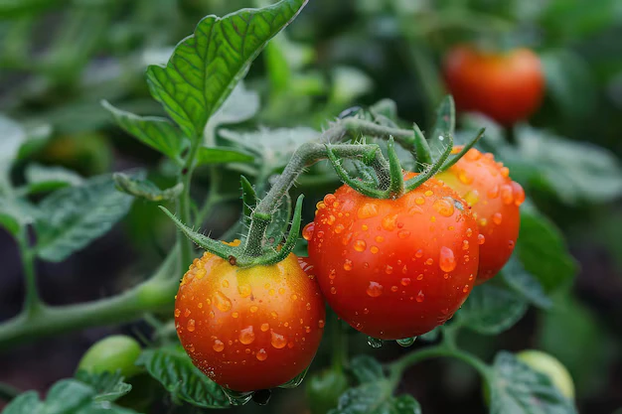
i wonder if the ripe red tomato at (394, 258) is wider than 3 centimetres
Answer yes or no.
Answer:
yes
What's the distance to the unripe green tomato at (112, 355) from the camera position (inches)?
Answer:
Estimated at 14.0 inches.
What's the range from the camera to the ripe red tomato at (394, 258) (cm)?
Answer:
It's 28.9 centimetres away.
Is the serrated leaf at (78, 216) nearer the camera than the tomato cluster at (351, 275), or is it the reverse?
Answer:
Looks like the tomato cluster.
